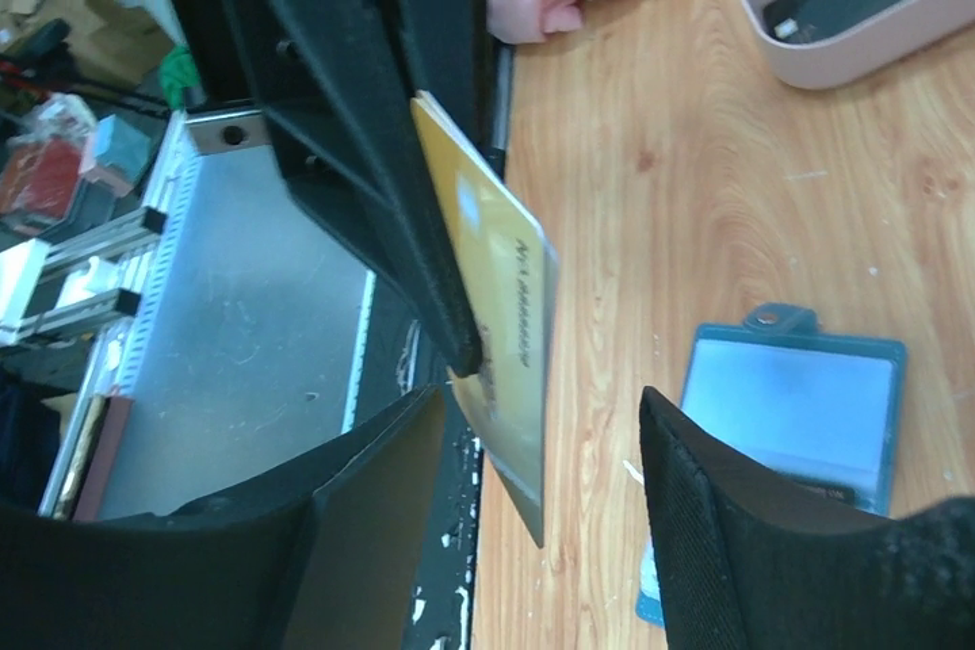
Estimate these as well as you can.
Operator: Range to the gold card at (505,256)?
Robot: Approx. 9.5 centimetres.
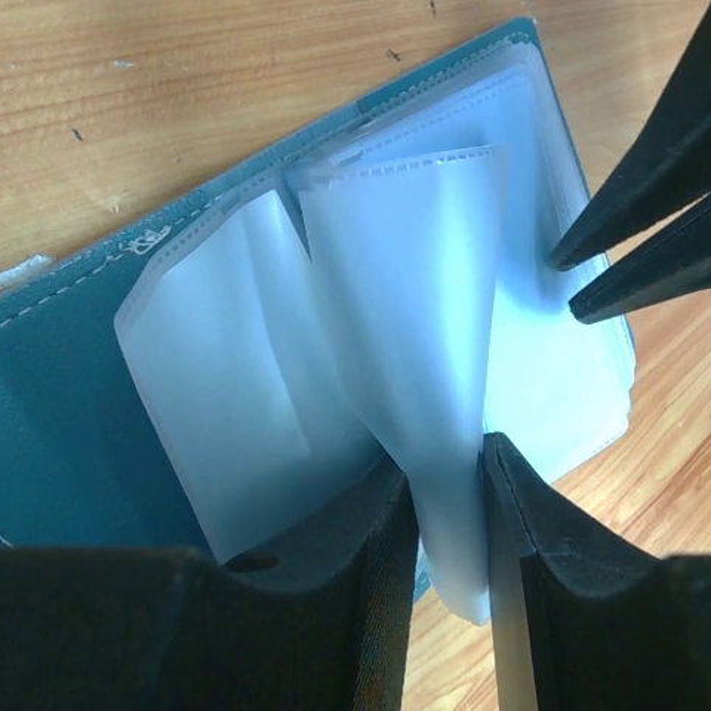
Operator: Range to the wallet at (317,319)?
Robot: Approx. 11.9 centimetres.
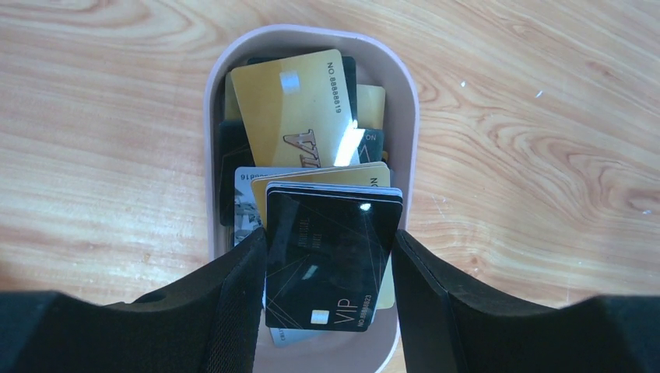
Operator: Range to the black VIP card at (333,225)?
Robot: Approx. 13.5 centimetres.
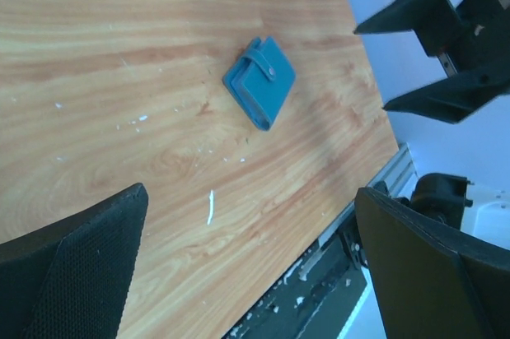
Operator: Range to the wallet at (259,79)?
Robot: Approx. 41.4 centimetres.
